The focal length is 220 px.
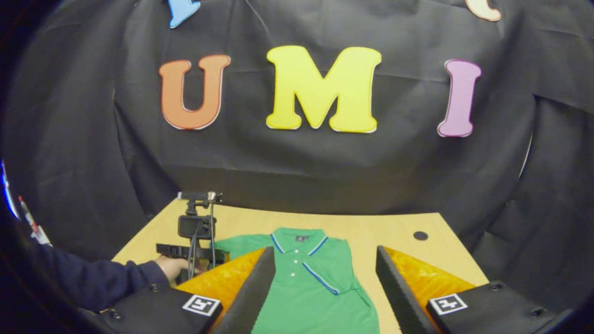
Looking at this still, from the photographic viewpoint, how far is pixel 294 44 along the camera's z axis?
59.0 centimetres

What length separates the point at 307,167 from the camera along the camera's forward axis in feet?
2.409

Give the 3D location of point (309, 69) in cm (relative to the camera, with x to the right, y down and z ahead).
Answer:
(3.1, -34.2, 61.4)

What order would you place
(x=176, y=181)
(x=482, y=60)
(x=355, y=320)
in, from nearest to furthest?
(x=355, y=320), (x=482, y=60), (x=176, y=181)

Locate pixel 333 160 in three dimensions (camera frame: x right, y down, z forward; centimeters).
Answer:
(12.1, -2.5, 71.0)

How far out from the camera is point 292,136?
70.2 centimetres

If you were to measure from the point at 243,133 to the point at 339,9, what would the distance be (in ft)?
1.901

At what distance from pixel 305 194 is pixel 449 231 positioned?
22.40 inches

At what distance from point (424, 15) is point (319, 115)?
56.6 centimetres

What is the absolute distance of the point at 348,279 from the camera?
19.23 inches

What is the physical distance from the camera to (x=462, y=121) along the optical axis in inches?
22.66

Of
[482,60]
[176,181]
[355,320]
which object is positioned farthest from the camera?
[176,181]

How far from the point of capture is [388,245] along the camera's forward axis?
0.618m

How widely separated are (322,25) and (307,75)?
20.3cm

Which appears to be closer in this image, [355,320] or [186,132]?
[355,320]

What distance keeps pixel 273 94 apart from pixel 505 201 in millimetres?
1146

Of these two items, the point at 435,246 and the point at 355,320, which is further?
the point at 435,246

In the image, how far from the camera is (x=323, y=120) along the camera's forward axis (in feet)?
2.191

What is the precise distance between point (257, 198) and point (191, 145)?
34.5 centimetres

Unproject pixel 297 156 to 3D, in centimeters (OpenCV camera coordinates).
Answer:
(0.0, -4.1, 72.4)

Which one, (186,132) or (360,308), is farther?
(186,132)

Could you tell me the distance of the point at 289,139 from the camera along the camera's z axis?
70.7cm

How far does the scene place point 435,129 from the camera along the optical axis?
24.07 inches
